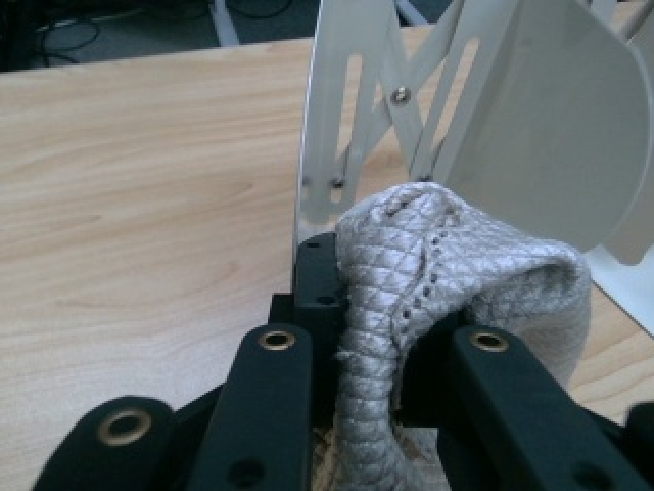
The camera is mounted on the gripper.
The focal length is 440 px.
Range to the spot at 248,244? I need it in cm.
Somewhere near 27.0 cm.

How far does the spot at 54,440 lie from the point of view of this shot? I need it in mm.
Somewhere near 195 mm.

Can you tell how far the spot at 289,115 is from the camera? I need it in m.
I'd estimate 0.345 m.

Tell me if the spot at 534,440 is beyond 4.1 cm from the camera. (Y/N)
Y

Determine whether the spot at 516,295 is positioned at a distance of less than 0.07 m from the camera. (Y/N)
N

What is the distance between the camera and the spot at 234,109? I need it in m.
I'd estimate 0.344 m.

